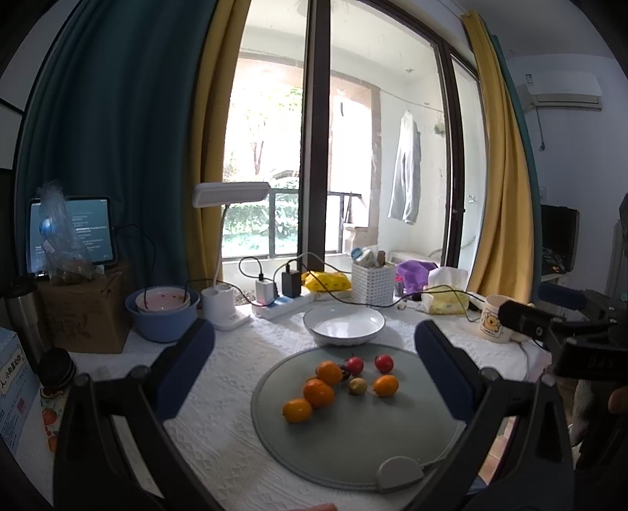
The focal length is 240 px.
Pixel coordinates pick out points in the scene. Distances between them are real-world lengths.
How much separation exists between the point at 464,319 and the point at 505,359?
0.185 m

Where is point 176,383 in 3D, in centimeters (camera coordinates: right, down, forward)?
(-5.0, 4.8, 6.9)

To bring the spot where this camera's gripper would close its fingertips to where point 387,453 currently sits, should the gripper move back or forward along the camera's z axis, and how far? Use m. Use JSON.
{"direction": "forward", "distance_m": 0.066}

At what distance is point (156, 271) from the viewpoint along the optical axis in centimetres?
50.3

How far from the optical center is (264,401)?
28.9cm

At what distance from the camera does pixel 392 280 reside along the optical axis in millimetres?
616

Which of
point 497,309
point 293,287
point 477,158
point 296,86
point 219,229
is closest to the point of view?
point 497,309

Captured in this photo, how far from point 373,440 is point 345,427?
0.041 metres

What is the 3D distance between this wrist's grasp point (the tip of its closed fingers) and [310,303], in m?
0.535

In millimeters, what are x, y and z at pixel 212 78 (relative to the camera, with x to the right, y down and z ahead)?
(-221, -387, 393)

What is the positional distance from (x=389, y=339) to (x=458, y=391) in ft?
1.424

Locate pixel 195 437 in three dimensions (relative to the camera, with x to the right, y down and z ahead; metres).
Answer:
(-0.143, 0.224, 0.203)

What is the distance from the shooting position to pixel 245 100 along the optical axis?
2.112ft

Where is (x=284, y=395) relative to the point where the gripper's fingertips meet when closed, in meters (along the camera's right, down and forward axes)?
(-0.040, 0.171, 0.175)

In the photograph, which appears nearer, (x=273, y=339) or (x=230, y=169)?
(x=273, y=339)

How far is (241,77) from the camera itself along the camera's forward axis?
61.0 centimetres

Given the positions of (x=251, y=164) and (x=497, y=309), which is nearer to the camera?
(x=497, y=309)

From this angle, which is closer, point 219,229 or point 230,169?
point 219,229

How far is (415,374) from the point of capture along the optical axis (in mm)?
343

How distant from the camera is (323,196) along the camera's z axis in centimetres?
72.4

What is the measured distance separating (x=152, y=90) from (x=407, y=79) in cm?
128.9

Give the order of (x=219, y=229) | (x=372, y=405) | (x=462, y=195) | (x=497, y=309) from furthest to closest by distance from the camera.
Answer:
(x=462, y=195) → (x=219, y=229) → (x=497, y=309) → (x=372, y=405)

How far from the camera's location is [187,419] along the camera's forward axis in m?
0.228

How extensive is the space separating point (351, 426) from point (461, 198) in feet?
3.981

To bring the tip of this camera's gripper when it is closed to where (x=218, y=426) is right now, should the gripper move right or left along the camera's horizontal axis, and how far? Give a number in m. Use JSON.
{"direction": "left", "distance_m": 0.119}

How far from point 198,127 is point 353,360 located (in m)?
0.539

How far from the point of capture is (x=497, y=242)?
96.2 centimetres
